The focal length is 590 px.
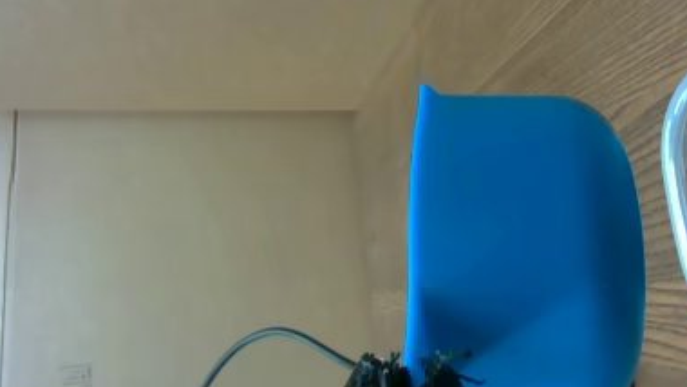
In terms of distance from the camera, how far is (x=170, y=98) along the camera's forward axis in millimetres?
1051

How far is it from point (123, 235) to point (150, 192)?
0.090 meters

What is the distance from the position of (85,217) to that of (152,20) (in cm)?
48.4

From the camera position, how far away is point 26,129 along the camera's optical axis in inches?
42.75

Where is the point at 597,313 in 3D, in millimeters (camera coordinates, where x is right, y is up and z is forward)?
(44, -21, 98)

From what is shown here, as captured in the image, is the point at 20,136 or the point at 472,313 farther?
the point at 20,136

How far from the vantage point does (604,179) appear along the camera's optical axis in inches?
4.08

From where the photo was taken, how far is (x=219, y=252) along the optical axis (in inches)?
45.83

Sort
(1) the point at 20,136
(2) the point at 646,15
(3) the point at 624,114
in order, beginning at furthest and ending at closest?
(1) the point at 20,136
(3) the point at 624,114
(2) the point at 646,15

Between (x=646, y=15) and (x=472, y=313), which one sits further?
(x=646, y=15)

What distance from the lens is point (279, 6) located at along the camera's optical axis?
2.451 feet

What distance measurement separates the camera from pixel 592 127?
110mm

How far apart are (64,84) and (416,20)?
549mm

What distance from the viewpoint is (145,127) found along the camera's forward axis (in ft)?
3.709

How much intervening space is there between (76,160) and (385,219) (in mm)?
558

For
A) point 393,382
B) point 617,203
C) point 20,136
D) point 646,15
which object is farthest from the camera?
point 20,136

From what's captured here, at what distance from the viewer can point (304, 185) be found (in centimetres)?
121.3

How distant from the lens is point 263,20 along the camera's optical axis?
78.6cm

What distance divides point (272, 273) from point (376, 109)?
15.40 inches

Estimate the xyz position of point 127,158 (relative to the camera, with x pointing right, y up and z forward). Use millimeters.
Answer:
(-388, 66, 1125)

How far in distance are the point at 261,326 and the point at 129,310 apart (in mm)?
238

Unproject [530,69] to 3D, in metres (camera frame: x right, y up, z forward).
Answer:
(0.163, 0.108, 0.492)

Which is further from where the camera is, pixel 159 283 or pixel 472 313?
pixel 159 283
